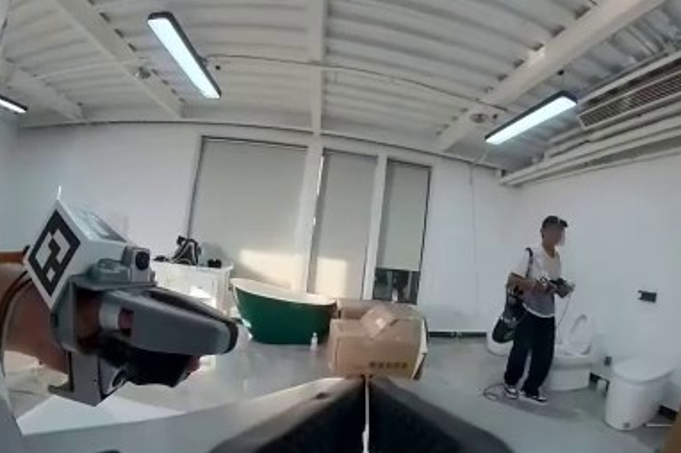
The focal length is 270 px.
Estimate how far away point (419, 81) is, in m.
2.412
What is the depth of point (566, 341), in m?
2.496
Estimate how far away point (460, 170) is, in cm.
397.2
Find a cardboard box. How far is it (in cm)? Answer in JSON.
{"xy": [384, 343], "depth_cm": 229.3}
